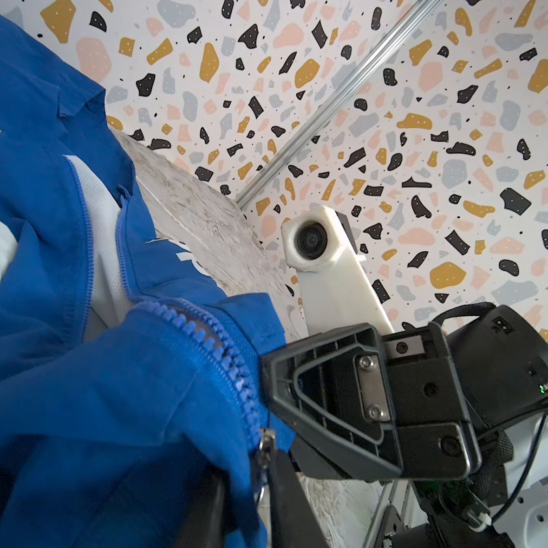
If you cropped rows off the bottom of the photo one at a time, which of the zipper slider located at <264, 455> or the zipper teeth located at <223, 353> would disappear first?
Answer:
The zipper slider.
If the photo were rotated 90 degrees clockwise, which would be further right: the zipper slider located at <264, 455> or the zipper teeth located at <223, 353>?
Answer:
The zipper teeth.
